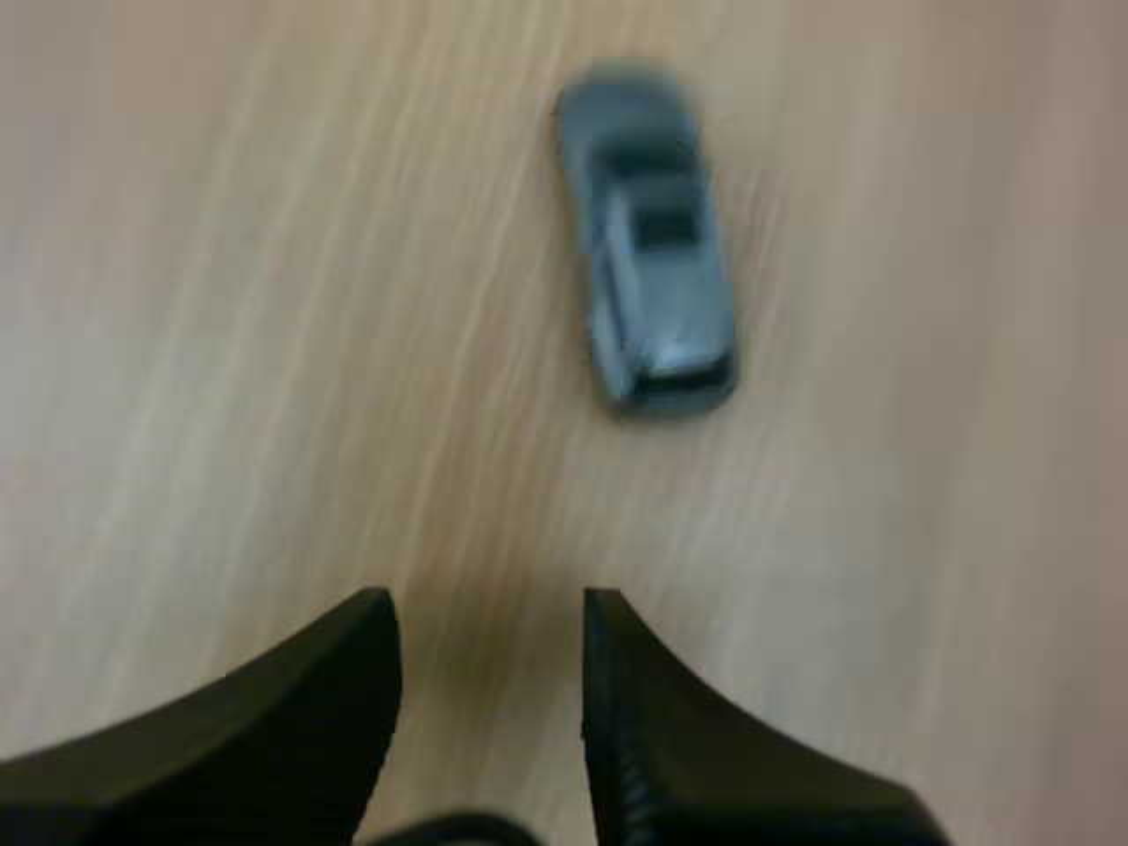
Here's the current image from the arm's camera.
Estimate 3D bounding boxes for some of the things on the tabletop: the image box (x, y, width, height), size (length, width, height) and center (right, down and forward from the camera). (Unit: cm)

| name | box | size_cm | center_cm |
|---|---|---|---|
| gray toy car | [555, 65, 182, 351] | [7.5, 2.6, 1.8] | [1.4, -3.9, 13.4] |

